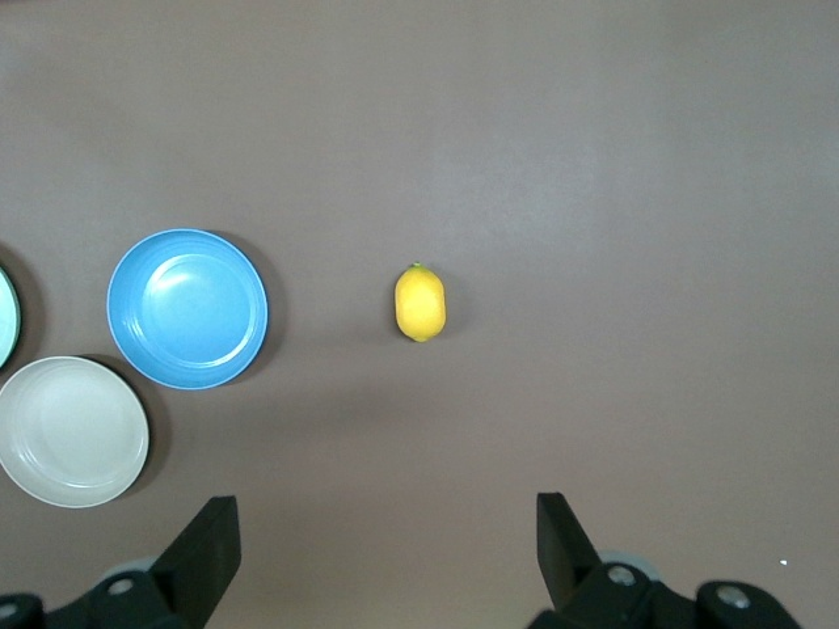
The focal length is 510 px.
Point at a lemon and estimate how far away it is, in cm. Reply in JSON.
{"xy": [421, 295], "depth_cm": 57.6}
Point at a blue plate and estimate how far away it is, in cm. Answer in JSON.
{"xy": [188, 304], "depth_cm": 63.1}
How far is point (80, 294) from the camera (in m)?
0.64
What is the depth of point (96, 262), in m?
0.64
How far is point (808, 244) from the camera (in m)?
0.61
